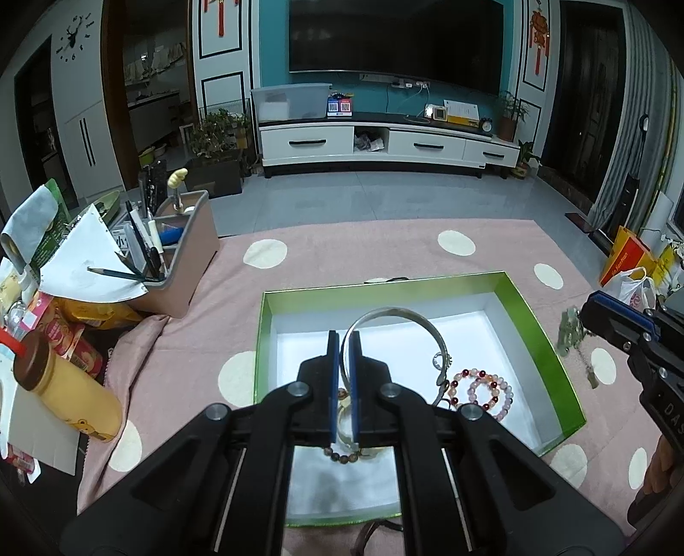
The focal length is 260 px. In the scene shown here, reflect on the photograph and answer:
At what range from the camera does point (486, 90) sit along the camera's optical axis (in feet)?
4.986

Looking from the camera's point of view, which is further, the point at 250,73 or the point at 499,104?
the point at 499,104

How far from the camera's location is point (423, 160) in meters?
1.703

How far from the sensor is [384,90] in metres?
1.596

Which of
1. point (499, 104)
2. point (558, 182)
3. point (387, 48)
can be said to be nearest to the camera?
point (387, 48)

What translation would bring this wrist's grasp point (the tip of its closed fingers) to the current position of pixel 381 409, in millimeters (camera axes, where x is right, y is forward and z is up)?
(13, -56, -9)

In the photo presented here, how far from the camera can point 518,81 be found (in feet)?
4.796

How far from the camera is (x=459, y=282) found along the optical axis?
0.270 metres

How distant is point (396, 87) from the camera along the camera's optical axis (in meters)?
1.571

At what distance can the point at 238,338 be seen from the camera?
287 mm

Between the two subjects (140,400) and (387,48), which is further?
(387,48)

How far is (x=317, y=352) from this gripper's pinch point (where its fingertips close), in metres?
0.159

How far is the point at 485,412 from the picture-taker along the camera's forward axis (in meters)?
0.063

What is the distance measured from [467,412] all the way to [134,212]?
37.7cm

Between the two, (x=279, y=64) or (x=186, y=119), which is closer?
(x=279, y=64)

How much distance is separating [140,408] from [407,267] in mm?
408

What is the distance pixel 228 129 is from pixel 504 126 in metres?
2.209

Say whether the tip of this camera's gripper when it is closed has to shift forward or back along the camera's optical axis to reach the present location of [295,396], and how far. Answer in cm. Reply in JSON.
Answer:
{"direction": "back", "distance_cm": 5.4}

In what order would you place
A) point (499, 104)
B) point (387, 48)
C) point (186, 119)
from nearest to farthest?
point (387, 48)
point (499, 104)
point (186, 119)

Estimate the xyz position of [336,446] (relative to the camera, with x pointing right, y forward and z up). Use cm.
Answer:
(-0.5, 19.9, -15.8)

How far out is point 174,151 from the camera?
8.390ft

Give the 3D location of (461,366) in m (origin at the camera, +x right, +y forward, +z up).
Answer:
(0.134, 0.261, -0.108)

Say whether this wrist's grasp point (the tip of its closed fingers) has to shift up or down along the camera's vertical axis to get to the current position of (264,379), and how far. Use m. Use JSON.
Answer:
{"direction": "down", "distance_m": 0.055}

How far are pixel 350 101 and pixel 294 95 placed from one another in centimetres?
37.9

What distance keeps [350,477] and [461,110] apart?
2322 mm

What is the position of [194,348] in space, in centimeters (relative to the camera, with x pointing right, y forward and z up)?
(-17.8, 27.1, -9.3)

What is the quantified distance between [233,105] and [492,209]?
1931 millimetres
